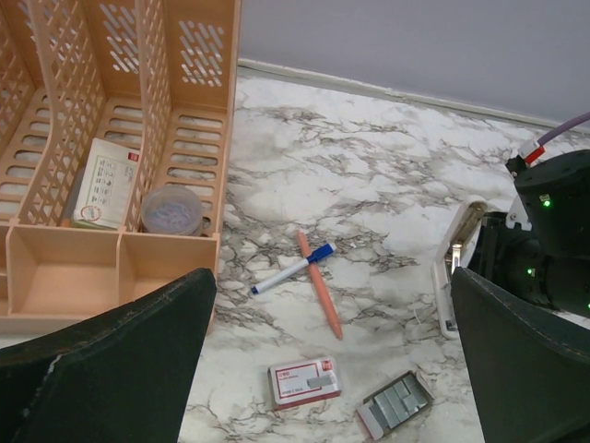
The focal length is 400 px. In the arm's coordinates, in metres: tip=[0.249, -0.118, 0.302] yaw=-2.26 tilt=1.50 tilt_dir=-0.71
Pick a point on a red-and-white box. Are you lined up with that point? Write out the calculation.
Red-and-white box: at (302, 380)
Going straight down, the gripper lands at: (253, 418)
Offset right in the picture ≈ 0.042 m
Offset up in the picture ≈ 0.034 m
Picture right, in the arm's axes = (cos(yaw), sin(yaw)) = (cos(-2.26), sin(-2.26)) = (-0.636, -0.772)
Picture up, in the arm's axes = (-sin(yaw), cos(yaw)) = (0.772, -0.636)
Move = offset right * picture right + offset up * picture up = 0.042 * (-0.636, -0.772) + 0.034 * (0.772, -0.636) = (0.000, -0.054) m
Goal = tip + move = (0.249, -0.118) + (0.000, -0.054) = (0.249, -0.172) m
Distance to move = sqrt(0.000^2 + (-0.054)^2) = 0.054 m
Lined up (within 0.02 m)? 0.054 >= 0.02, so no
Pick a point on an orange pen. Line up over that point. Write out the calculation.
Orange pen: at (319, 283)
Going straight down, the gripper lands at: (253, 418)
Offset right in the picture ≈ 0.055 m
Offset up in the picture ≈ 0.144 m
Picture right, in the arm's axes = (cos(yaw), sin(yaw)) = (cos(-2.26), sin(-2.26)) = (-0.636, -0.772)
Picture up, in the arm's axes = (-sin(yaw), cos(yaw)) = (0.772, -0.636)
Move = offset right * picture right + offset up * picture up = 0.055 * (-0.636, -0.772) + 0.144 * (0.772, -0.636) = (0.076, -0.134) m
Goal = tip + move = (0.249, -0.118) + (0.076, -0.134) = (0.325, -0.252) m
Distance to move = sqrt(0.076^2 + (-0.134)^2) = 0.154 m
Lined up to begin with (within 0.02 m)? 0.154 >= 0.02, so no
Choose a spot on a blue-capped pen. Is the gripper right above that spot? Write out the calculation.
Blue-capped pen: at (324, 251)
Going straight down, the gripper lands at: (253, 418)
Offset right in the picture ≈ 0.056 m
Offset up in the picture ≈ 0.179 m
Picture right, in the arm's axes = (cos(yaw), sin(yaw)) = (cos(-2.26), sin(-2.26)) = (-0.636, -0.772)
Picture up, in the arm's axes = (-sin(yaw), cos(yaw)) = (0.772, -0.636)
Move = offset right * picture right + offset up * picture up = 0.056 * (-0.636, -0.772) + 0.179 * (0.772, -0.636) = (0.103, -0.157) m
Goal = tip + move = (0.249, -0.118) + (0.103, -0.157) = (0.352, -0.275) m
Distance to move = sqrt(0.103^2 + (-0.157)^2) = 0.188 m
Lined up (within 0.02 m)? 0.188 >= 0.02, so no
